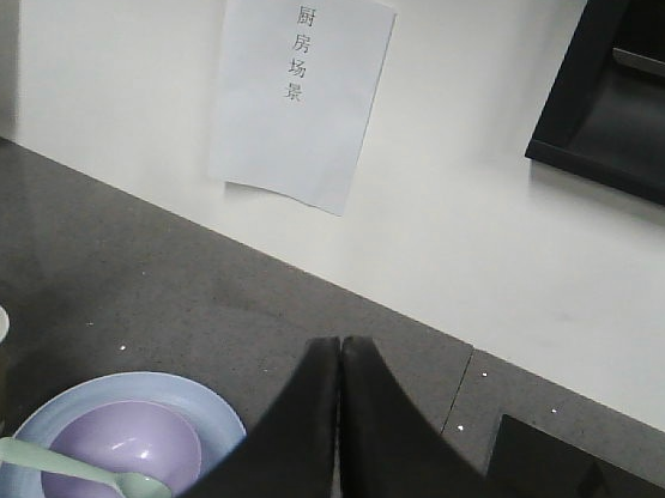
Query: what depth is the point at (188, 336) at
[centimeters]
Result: About 74.4 cm.
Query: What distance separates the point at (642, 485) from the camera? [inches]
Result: About 26.0 in.
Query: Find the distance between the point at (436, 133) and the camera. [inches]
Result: About 28.4 in.
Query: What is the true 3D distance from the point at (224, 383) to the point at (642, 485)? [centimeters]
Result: About 47.9 cm.
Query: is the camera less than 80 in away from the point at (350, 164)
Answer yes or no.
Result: Yes.
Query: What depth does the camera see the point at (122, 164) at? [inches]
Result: About 37.3 in.
